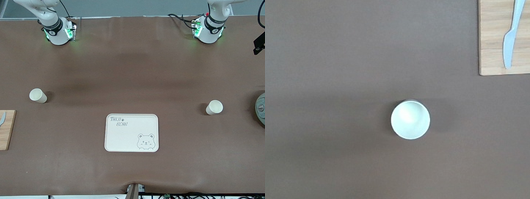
The spot at pixel (305, 171) sits 67 cm from the camera.
The camera is separated from the spot at pixel (467, 14) by 59 cm.
Along the camera's viewing axis, the spot at pixel (279, 126) is 66 cm out.
The distance of the spot at pixel (481, 116) from the spot at pixel (442, 158) is about 13 cm.
The actual distance between the spot at pixel (467, 14) and the spot at pixel (279, 126) is close to 48 cm.
Measured from the camera, the spot at pixel (442, 158) is 65 cm away.
The distance of the spot at pixel (468, 157) from the spot at pixel (311, 17) is about 46 cm.
